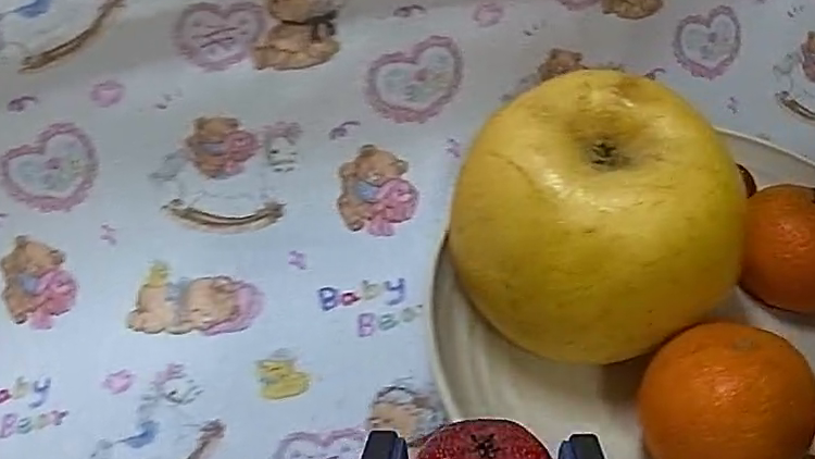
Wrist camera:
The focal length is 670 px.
the apple at column 596, row 218, width
I need it in inches. Number only.
3.3
I'm trying to tell which is farther from the camera, the apple at column 596, row 218 or the plate.
plate
